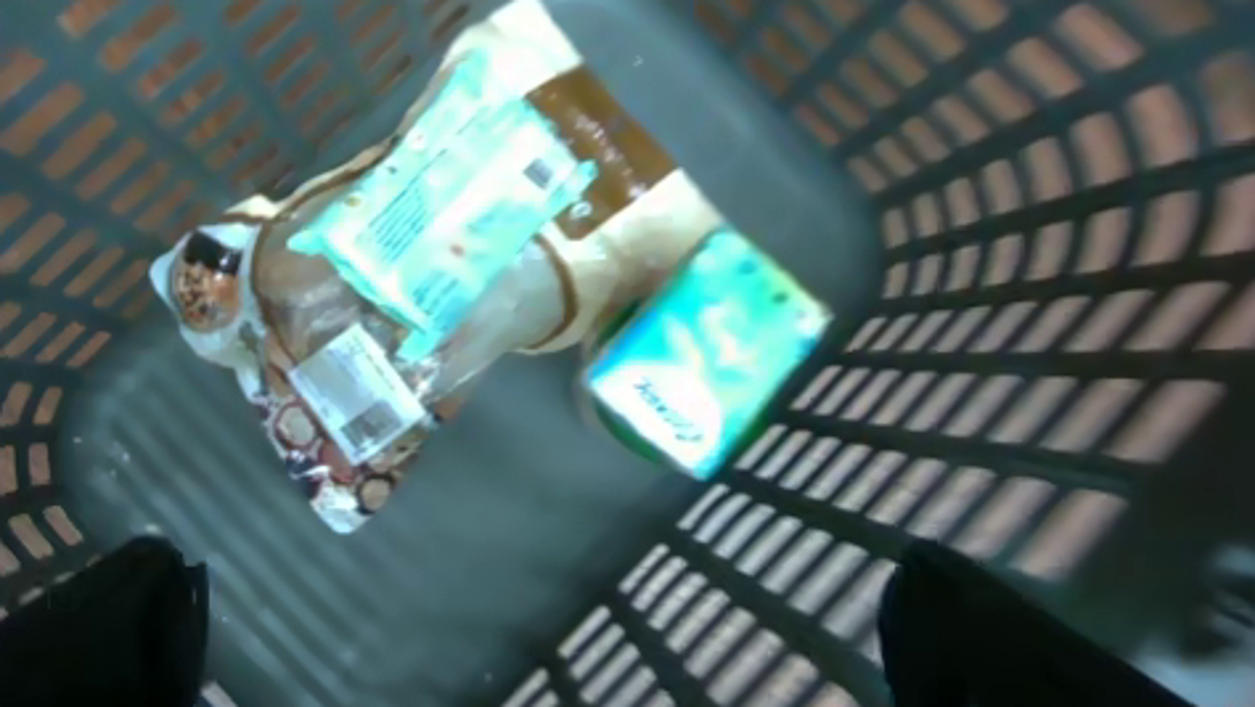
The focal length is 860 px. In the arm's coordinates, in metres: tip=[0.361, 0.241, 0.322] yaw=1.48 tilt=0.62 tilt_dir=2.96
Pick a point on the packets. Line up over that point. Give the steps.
Packets: at (459, 202)
Where the gripper would land: (470, 460)
Offset right in the picture ≈ -0.007 m
Offset up in the picture ≈ 0.107 m
Picture right, in the arm's axes = (cos(yaw), sin(yaw)) = (cos(1.48), sin(1.48)) = (0.091, 0.996)
Picture up, in the arm's axes = (-sin(yaw), cos(yaw)) = (-0.996, 0.091)
Move = offset right * picture right + offset up * picture up = -0.007 * (0.091, 0.996) + 0.107 * (-0.996, 0.091) = (-0.107, 0.003) m
Goal = tip + move = (0.361, 0.241) + (-0.107, 0.003) = (0.254, 0.244) m
Distance to move = sqrt((-0.107)^2 + 0.003^2) = 0.107 m
Lined up already (within 0.02 m)? 0.107 >= 0.02, so no
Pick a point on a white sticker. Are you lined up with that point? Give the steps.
White sticker: at (361, 379)
Where the gripper would land: (470, 460)
Offset right in the picture ≈ -0.046 m
Offset up in the picture ≈ 0.034 m
Picture right, in the arm's axes = (cos(yaw), sin(yaw)) = (cos(1.48), sin(1.48)) = (0.091, 0.996)
Picture up, in the arm's axes = (-sin(yaw), cos(yaw)) = (-0.996, 0.091)
Move = offset right * picture right + offset up * picture up = -0.046 * (0.091, 0.996) + 0.034 * (-0.996, 0.091) = (-0.038, -0.043) m
Goal = tip + move = (0.361, 0.241) + (-0.038, -0.043) = (0.323, 0.198) m
Distance to move = sqrt((-0.038)^2 + (-0.043)^2) = 0.057 m
Lined up (within 0.02 m)? 0.057 >= 0.02, so no
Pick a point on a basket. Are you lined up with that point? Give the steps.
Basket: at (991, 120)
Where the gripper would land: (470, 460)
Offset right in the picture ≈ 0.186 m
Offset up in the picture ≈ 0.127 m
Picture right, in the arm's axes = (cos(yaw), sin(yaw)) = (cos(1.48), sin(1.48)) = (0.091, 0.996)
Picture up, in the arm's axes = (-sin(yaw), cos(yaw)) = (-0.996, 0.091)
Move = offset right * picture right + offset up * picture up = 0.186 * (0.091, 0.996) + 0.127 * (-0.996, 0.091) = (-0.110, 0.197) m
Goal = tip + move = (0.361, 0.241) + (-0.110, 0.197) = (0.251, 0.438) m
Distance to move = sqrt((-0.110)^2 + 0.197^2) = 0.226 m
Lined up (within 0.02 m)? 0.226 >= 0.02, so no
